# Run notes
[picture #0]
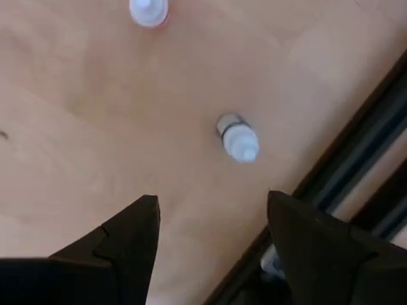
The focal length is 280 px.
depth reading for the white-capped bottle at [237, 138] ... 15.5 cm
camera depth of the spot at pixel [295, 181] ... 20.5 cm
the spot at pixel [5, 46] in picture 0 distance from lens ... 15.3 cm
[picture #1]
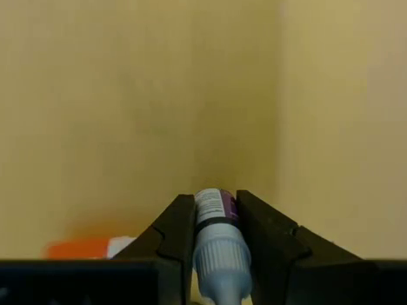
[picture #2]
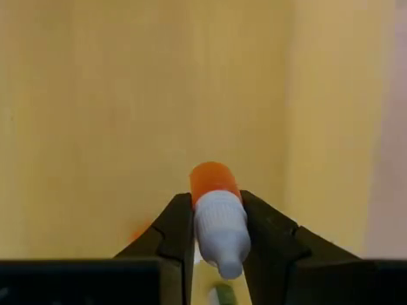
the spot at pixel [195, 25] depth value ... 16.1 cm
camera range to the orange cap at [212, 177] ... 10.1 cm
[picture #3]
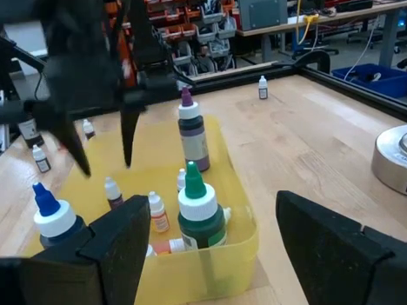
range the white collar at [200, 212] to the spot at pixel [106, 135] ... 26.3 cm
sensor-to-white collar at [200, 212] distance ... 19.3 cm
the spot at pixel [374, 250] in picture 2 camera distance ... 20.5 cm
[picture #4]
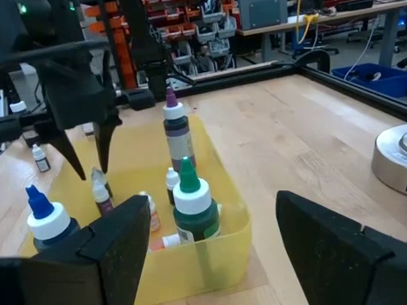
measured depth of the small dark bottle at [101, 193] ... 32.5 cm
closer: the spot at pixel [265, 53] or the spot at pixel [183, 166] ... the spot at pixel [183, 166]
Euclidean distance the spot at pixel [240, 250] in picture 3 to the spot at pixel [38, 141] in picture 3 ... 53.2 cm
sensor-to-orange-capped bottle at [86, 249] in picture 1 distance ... 11.3 cm
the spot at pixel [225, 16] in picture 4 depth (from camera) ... 195.1 cm
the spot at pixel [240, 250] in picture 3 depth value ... 20.0 cm
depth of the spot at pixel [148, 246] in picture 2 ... 6.2 cm
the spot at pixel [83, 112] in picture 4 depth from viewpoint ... 25.3 cm
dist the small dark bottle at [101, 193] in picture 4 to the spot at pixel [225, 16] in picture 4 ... 192.2 cm
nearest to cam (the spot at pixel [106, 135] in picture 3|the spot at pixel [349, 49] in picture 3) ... the spot at pixel [106, 135] in picture 3
